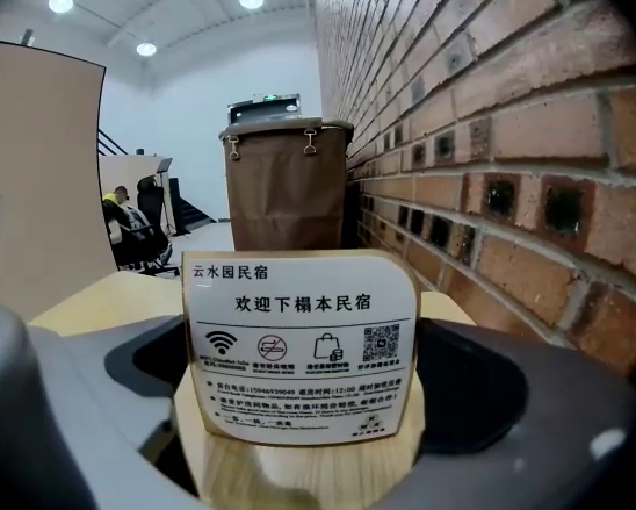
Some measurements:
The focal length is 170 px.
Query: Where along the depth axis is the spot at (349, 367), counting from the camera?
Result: About 7.6 centimeters from the camera.
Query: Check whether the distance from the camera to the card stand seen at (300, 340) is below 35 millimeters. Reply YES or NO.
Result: NO
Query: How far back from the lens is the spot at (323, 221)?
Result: Around 49.1 centimeters.
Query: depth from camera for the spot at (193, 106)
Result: It's roughly 281.1 centimeters from the lens.
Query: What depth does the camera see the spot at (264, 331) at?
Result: Roughly 7.4 centimeters.
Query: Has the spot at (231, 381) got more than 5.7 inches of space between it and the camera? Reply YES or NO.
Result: NO
